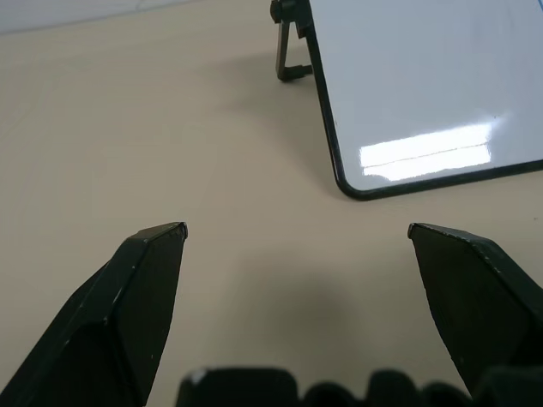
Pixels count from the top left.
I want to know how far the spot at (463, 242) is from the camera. About 0.077 m
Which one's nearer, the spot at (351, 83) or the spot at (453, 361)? The spot at (453, 361)
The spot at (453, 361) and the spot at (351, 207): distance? About 0.095 m
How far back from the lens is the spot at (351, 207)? About 0.167 m
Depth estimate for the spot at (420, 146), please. About 0.169 m
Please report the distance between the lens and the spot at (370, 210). About 0.165 m
